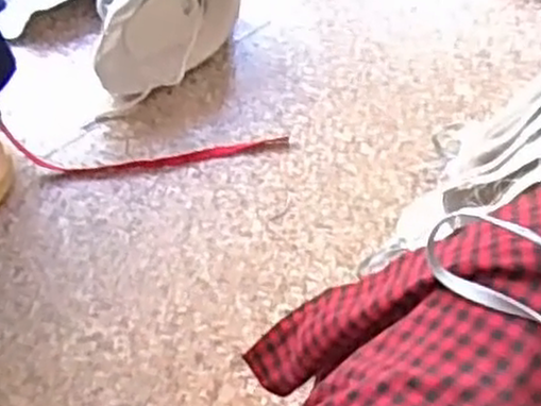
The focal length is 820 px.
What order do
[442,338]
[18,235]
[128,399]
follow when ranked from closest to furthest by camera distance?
[442,338] → [128,399] → [18,235]

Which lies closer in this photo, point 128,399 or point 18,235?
point 128,399

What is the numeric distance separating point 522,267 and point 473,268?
0.023 meters

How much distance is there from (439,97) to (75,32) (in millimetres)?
512

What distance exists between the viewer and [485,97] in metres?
1.108

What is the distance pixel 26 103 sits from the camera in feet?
3.468

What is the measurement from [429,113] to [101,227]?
1.515ft

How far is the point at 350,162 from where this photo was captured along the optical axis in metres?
1.025

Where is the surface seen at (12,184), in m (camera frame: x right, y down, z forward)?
(-0.303, -0.023, 0.954)

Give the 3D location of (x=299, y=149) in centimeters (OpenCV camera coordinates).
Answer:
(3.6, -6.9, 102.8)

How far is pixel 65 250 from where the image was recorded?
0.911 meters

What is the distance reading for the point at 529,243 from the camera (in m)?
0.391

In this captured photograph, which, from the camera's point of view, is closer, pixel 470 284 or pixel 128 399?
pixel 470 284

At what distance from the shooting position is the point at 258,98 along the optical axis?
1077 millimetres

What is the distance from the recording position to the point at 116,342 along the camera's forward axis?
2.779 feet

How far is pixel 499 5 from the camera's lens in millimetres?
1229

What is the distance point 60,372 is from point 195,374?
5.29 inches

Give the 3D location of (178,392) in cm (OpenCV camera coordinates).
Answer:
(-9.2, 18.7, 82.5)

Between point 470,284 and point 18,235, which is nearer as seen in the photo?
point 470,284

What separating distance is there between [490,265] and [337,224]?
22.65 inches

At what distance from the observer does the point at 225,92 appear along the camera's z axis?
1.084m

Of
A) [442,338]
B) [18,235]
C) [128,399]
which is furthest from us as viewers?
[18,235]

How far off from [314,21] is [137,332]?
0.543m
